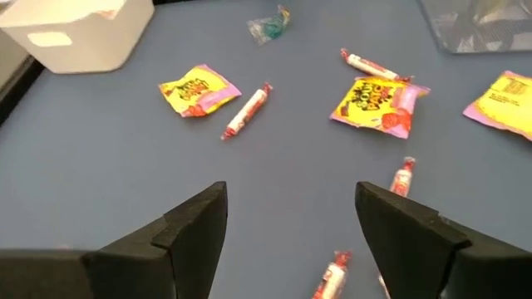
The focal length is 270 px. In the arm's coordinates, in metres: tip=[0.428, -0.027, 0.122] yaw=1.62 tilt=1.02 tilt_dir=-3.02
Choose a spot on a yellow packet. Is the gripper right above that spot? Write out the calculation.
Yellow packet: pixel (501, 109)
Going straight down, the gripper lands at: (299, 275)
Offset right in the picture ~ 0.200 m
Offset up in the picture ~ 0.136 m
Picture right, in the arm's axes = (cos(yaw), sin(yaw)) = (cos(1.62), sin(1.62)) = (-0.049, 0.999)
Picture up, in the arm's axes = (-sin(yaw), cos(yaw)) = (-0.999, -0.049)
Move = offset right * picture right + offset up * picture up = 0.200 * (-0.049, 0.999) + 0.136 * (-0.999, -0.049) = (-0.146, 0.193) m
Target = tip + move = (0.428, -0.027) + (-0.146, 0.193) = (0.282, 0.166) m
Distance to move = sqrt((-0.146)**2 + 0.193**2) = 0.242 m
Lined up (within 0.02 m)? 0.242 >= 0.02, so no
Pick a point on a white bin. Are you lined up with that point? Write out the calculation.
White bin: pixel (80, 34)
Going straight down, the gripper lands at: (299, 275)
Offset right in the picture ~ -0.256 m
Offset up in the picture ~ 0.272 m
Picture right, in the arm's axes = (cos(yaw), sin(yaw)) = (cos(1.62), sin(1.62)) = (-0.049, 0.999)
Picture up, in the arm's axes = (-sin(yaw), cos(yaw)) = (-0.999, -0.049)
Move = offset right * picture right + offset up * picture up = -0.256 * (-0.049, 0.999) + 0.272 * (-0.999, -0.049) = (-0.259, -0.269) m
Target = tip + move = (0.428, -0.027) + (-0.259, -0.269) = (0.169, -0.296) m
Distance to move = sqrt((-0.259)**2 + (-0.269)**2) = 0.373 m
Lined up (within 0.02 m)? 0.373 >= 0.02, so no
